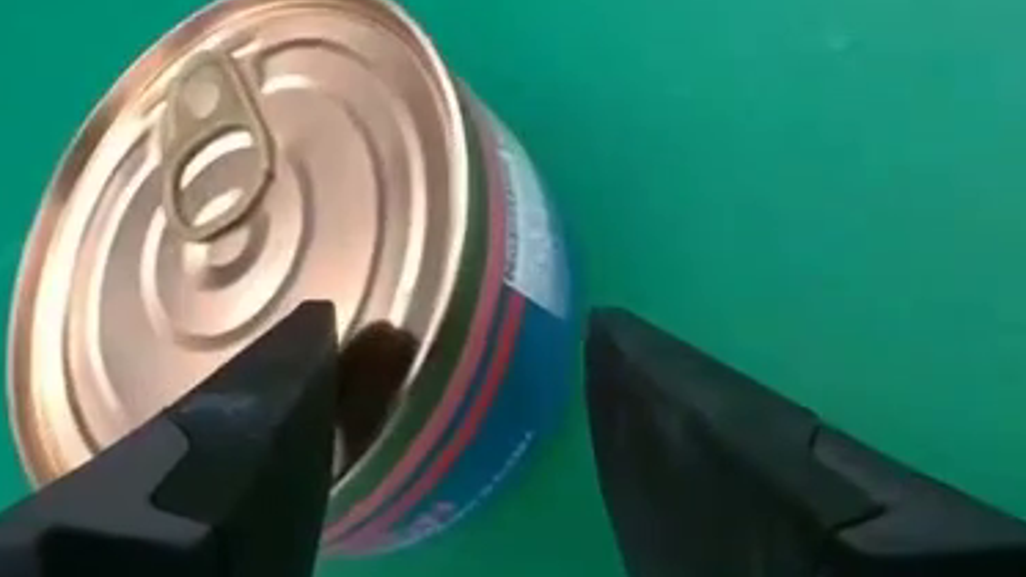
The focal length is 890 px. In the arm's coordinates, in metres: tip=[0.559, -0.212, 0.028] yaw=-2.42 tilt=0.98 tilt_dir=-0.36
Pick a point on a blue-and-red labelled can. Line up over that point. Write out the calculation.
Blue-and-red labelled can: pixel (287, 174)
Spot straight below the gripper: (471, 339)
Gap right in the image ≈ -0.022 m
Gap up in the image ≈ 0.025 m
Image right, in the arm's axes = (cos(yaw), sin(yaw)) = (cos(-2.42), sin(-2.42)) = (-0.751, -0.661)
Image up, in the arm's axes = (-sin(yaw), cos(yaw)) = (0.661, -0.751)
Move = gap right × image right + gap up × image up = -0.022 × (-0.751, -0.661) + 0.025 × (0.661, -0.751) = (0.033, -0.004) m
Goal = tip + move = (0.559, -0.212) + (0.033, -0.004) = (0.592, -0.216) m
Distance to move = √(0.033² + (-0.004)²) = 0.033 m
Already lined up (within 0.02 m)? 0.033 ≥ 0.02, so no
